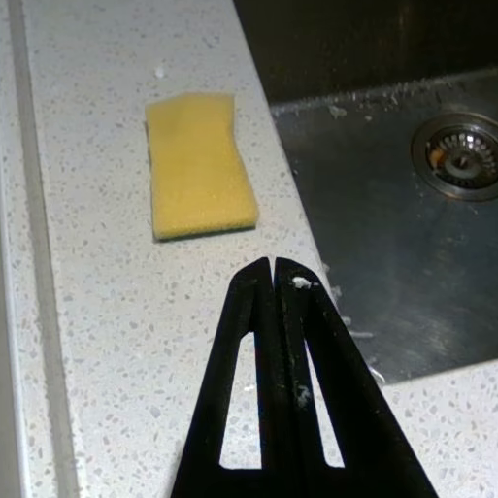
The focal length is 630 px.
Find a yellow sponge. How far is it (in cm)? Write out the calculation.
Location: (203, 190)
Opposite edges: (151, 169), (239, 157)
Size in the image = √((239 - 151)² + (169 - 157)²) = 89 px
Physical size ≈ 5.0 cm
Depth = focal length × physical size / size in the image = 630 × 5.0 / 89 = 35.4 cm
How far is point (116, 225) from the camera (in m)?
0.370
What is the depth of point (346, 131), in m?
0.693
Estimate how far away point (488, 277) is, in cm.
61.2
